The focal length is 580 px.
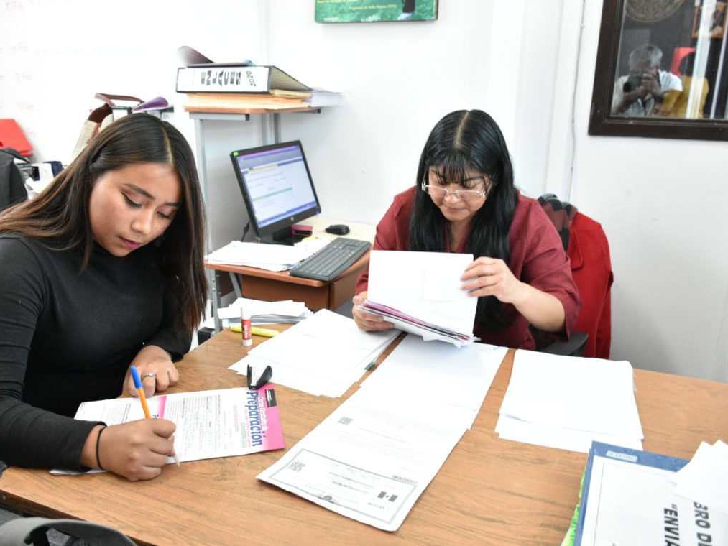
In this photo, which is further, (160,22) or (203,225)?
(160,22)

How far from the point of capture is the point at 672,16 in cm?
208

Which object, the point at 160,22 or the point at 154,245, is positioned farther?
the point at 160,22

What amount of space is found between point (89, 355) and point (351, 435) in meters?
0.58

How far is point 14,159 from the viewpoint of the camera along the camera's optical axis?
263 cm

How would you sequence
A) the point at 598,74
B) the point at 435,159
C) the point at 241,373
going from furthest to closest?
1. the point at 598,74
2. the point at 435,159
3. the point at 241,373

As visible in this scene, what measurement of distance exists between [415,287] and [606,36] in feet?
4.93

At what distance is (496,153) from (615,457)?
2.80 feet

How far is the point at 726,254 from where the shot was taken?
217 cm

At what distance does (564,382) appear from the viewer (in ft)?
3.88

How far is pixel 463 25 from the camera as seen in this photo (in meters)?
2.36

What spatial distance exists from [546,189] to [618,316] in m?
0.60

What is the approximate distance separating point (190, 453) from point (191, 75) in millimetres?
1716

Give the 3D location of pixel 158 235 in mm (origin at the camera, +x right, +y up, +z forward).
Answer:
(-433, 80, 1206)

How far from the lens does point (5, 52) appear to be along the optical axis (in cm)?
309

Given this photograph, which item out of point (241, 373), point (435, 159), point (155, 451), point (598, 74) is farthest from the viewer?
point (598, 74)

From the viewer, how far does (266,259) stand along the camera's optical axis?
212 centimetres

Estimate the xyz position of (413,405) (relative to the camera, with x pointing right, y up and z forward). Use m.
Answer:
(0.09, -0.25, 1.07)

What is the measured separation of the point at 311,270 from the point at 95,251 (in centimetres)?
92

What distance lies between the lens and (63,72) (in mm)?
2970

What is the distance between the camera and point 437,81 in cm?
247

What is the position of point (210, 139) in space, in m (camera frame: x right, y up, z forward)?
(-0.63, 0.55, 2.36)
